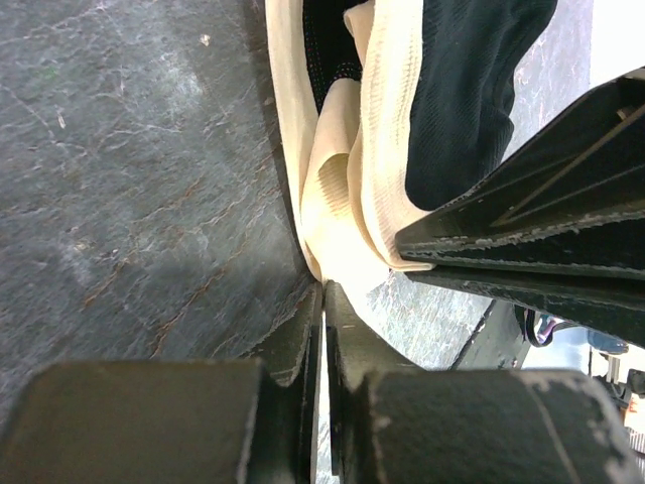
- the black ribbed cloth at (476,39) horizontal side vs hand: right
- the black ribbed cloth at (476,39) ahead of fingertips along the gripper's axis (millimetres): 143
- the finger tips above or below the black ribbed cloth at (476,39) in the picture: below
